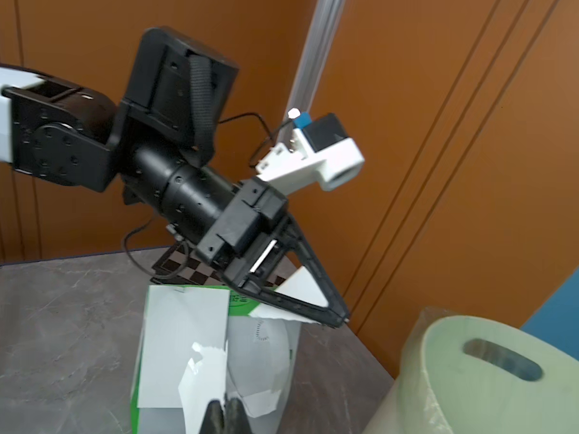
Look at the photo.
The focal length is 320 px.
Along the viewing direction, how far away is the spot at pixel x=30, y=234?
~627 millimeters
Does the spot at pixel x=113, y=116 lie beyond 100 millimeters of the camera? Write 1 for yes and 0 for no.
1
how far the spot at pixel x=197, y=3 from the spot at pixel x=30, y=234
~583 millimeters
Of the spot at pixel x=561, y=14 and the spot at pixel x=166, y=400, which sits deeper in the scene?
the spot at pixel x=561, y=14
